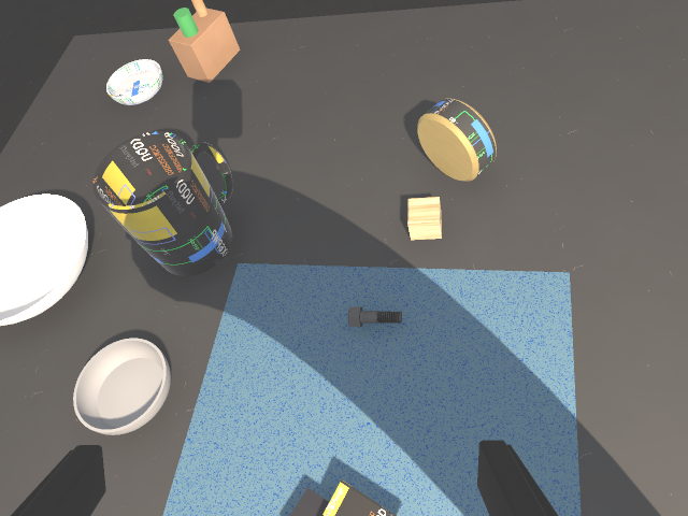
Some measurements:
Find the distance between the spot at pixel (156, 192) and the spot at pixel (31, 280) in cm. 19 centimeters
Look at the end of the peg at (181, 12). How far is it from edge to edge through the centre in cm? 2 centimeters
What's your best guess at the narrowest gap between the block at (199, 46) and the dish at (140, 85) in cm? 3 centimeters
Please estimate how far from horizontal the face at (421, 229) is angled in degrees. 90°
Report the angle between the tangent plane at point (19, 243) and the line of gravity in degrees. 51°
